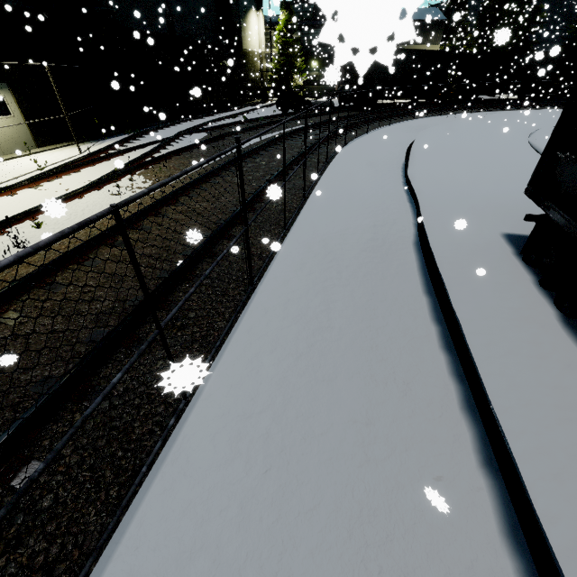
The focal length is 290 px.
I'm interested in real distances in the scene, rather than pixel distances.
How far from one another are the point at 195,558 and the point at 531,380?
352 centimetres

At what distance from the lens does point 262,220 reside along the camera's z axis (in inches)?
256

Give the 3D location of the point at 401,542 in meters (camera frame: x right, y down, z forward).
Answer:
(0.93, 2.09, 2.38)

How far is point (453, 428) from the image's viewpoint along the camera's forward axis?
3131 millimetres

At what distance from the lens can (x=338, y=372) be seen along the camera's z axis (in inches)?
137

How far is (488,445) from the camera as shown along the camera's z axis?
2980 mm

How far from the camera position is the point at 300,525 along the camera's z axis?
2.26 m

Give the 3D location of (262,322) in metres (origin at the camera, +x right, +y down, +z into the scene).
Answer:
(-0.36, 0.47, 4.00)

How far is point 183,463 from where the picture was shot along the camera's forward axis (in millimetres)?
2562

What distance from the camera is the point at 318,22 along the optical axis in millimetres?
36312

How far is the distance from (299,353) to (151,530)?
207cm

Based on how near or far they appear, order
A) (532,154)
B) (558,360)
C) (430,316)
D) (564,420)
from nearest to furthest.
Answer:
(564,420) < (558,360) < (430,316) < (532,154)

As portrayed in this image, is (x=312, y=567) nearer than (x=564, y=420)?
Yes

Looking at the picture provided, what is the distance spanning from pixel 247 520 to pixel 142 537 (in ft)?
2.53

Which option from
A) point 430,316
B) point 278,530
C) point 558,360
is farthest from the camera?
point 430,316

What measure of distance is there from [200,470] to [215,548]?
0.56 m

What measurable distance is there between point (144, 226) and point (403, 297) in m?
5.40

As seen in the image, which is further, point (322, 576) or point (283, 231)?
point (283, 231)

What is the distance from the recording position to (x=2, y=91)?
11.8 meters

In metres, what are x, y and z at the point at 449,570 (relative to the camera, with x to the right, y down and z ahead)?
(1.25, 2.19, 2.24)

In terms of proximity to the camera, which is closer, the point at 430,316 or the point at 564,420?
the point at 564,420

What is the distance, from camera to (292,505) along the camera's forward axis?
2340mm

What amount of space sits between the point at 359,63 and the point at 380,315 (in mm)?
4292
